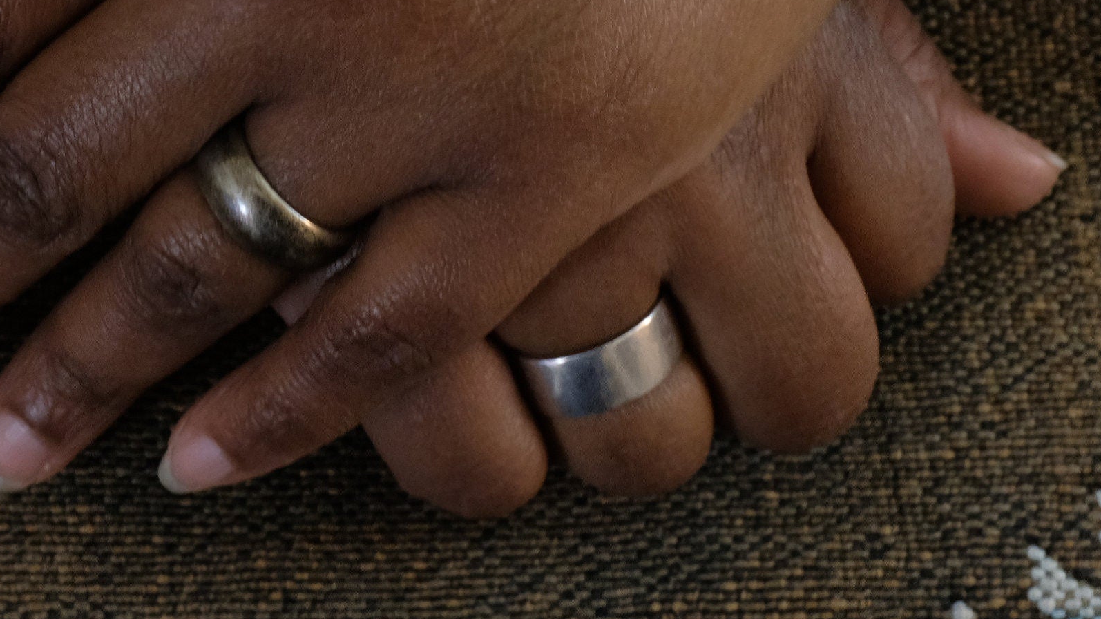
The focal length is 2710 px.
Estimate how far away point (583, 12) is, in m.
0.315
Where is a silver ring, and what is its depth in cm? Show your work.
Position in the image: (608, 369)
Edge pixels: (533, 398), (682, 336)
Apparent size = √((682 − 533)² + (398 − 336)²) = 161 px
Real size ≈ 2.1 cm
Depth = focal length × real size / apparent size = 2710 × 2.1 / 161 = 35.3 cm
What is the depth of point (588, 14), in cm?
31.5
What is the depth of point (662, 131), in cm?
32.2
